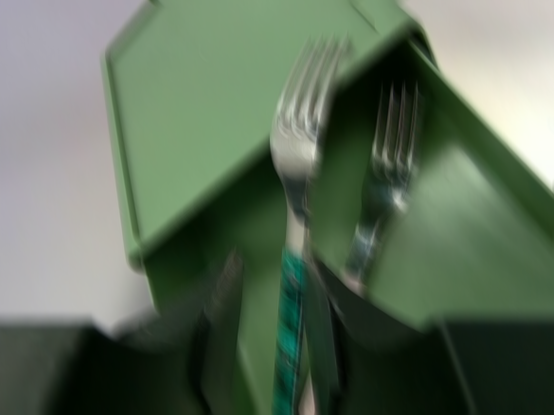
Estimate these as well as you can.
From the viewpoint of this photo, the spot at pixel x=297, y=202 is 17 centimeters away.
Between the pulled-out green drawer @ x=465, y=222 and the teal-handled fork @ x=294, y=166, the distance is 9 centimeters.
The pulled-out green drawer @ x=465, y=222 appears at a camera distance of 18 centimeters.
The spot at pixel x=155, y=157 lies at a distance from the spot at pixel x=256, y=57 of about 8 centimeters.
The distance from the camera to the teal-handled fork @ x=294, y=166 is 16 centimeters.
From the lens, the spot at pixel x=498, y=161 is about 16 centimeters away.
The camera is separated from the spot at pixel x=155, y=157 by 22 centimeters.
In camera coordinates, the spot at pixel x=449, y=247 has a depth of 18 centimeters.
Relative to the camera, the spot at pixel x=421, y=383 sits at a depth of 4 centimeters.
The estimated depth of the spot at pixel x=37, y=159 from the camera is 43 centimeters.
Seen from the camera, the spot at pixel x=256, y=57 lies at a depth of 20 centimeters.
